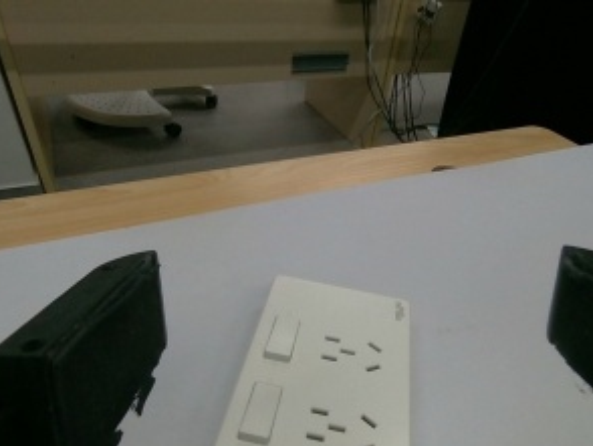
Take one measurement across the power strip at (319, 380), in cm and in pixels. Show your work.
Real span: about 8.5 cm
Opposite edges: (239, 380), (408, 380)
Span in the image = 408 - 239 = 169 px
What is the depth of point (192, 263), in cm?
30.5
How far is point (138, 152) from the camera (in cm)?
162.7
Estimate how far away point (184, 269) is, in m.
0.299
